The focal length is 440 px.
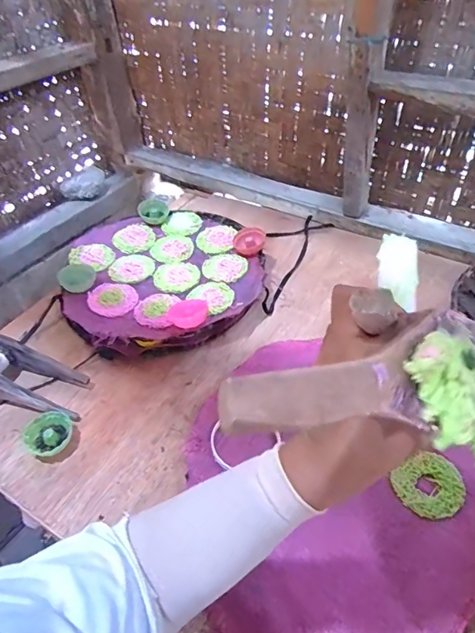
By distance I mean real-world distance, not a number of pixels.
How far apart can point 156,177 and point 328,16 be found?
0.701 meters

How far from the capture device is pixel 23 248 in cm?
112.8

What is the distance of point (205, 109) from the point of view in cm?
116.8

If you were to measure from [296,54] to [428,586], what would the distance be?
1010 mm

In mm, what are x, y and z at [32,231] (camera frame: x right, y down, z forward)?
(-544, -225, 1169)

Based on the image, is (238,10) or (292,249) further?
(238,10)

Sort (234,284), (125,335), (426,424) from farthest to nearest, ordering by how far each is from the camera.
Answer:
(234,284) → (125,335) → (426,424)

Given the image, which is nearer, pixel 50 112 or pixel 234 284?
pixel 234 284

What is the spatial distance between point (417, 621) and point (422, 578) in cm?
4.1

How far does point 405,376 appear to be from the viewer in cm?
22.6

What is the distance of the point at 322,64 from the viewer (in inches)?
38.11

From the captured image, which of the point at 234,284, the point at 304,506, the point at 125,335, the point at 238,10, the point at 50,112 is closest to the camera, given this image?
the point at 304,506

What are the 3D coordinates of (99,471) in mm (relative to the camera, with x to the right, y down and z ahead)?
(-178, 201, 569)

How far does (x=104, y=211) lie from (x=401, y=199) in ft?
2.706

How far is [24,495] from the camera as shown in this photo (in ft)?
1.805

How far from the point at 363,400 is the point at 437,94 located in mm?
757

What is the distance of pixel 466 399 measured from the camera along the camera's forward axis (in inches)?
8.67

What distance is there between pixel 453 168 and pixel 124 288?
0.725m

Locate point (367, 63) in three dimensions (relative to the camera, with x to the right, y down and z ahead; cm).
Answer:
(23.2, -45.3, 79.0)

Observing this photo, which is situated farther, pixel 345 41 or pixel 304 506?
pixel 345 41

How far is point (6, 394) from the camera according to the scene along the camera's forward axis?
2.023 ft

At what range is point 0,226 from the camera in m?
1.169

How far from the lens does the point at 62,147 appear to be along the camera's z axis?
4.035 ft
